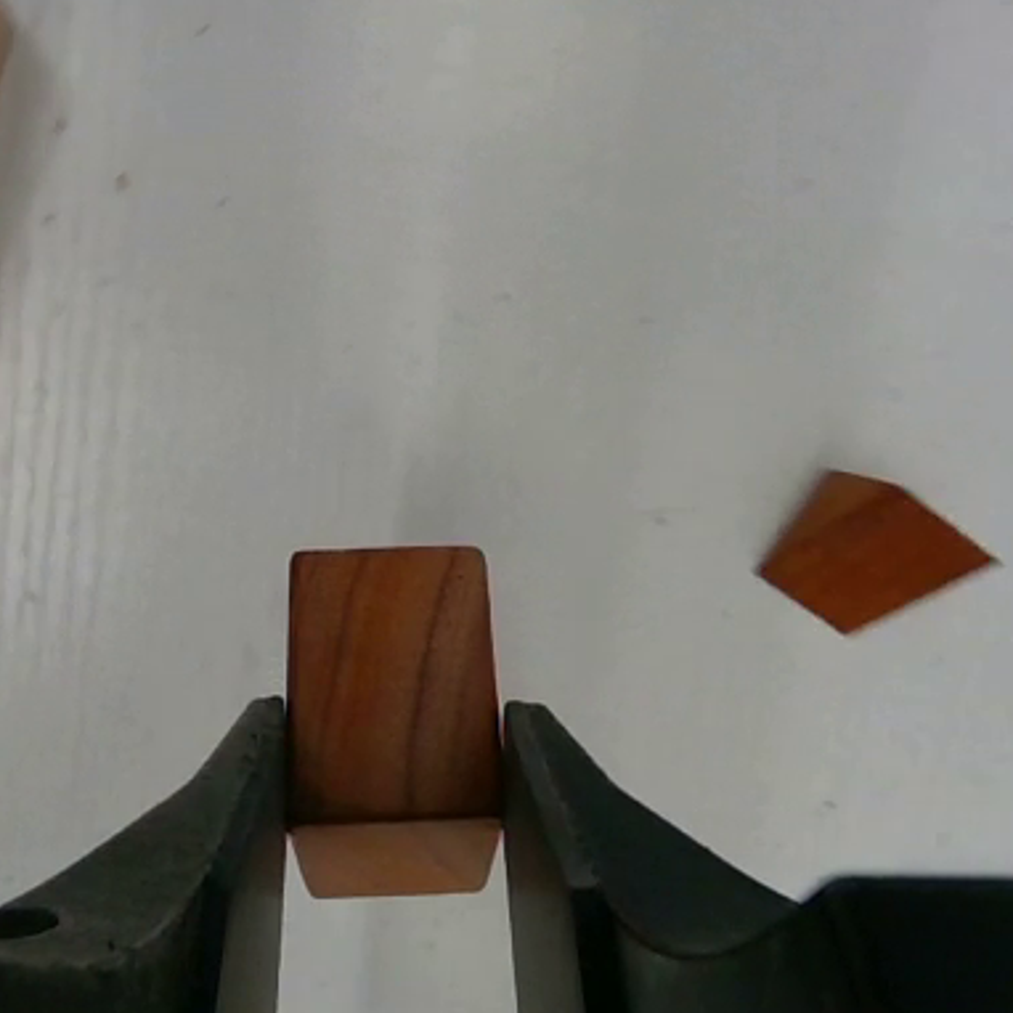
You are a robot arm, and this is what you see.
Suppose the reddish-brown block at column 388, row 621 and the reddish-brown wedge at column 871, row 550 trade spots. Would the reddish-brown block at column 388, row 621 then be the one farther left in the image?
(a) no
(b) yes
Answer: a
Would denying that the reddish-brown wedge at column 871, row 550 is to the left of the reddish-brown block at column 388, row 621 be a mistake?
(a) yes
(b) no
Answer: b
